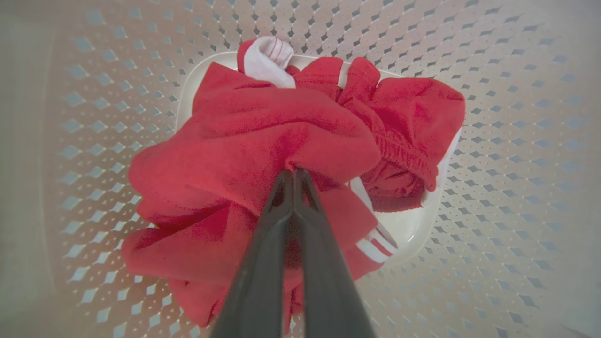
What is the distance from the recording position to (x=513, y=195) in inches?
6.69

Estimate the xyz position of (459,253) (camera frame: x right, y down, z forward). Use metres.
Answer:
(0.145, 0.082, 0.206)

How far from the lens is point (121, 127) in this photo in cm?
13.1

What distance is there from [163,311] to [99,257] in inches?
2.19

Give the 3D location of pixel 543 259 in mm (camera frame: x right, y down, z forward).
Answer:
(161, 64, 145)

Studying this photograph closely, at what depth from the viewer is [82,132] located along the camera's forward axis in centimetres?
10.8

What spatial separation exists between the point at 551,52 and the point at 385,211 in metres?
0.146

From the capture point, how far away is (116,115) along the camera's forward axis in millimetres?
124

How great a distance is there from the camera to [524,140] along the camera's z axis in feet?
0.528

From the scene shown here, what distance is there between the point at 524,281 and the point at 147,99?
27.8 cm

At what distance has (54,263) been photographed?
0.335 ft

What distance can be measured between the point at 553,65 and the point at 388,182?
12.2 centimetres

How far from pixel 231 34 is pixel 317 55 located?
0.217 ft

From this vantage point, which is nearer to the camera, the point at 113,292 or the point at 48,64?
the point at 48,64

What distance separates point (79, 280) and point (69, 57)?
109mm

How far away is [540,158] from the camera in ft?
0.501

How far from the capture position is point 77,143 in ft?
0.348

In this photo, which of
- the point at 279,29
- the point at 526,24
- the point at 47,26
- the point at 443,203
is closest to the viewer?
the point at 47,26

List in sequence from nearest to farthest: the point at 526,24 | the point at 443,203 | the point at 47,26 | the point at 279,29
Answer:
the point at 47,26, the point at 526,24, the point at 279,29, the point at 443,203

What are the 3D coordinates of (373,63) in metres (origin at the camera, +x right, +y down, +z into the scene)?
(0.058, -0.079, 0.181)

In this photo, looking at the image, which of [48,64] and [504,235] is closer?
[48,64]

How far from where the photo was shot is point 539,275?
14.4 centimetres

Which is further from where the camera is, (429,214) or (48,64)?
(429,214)
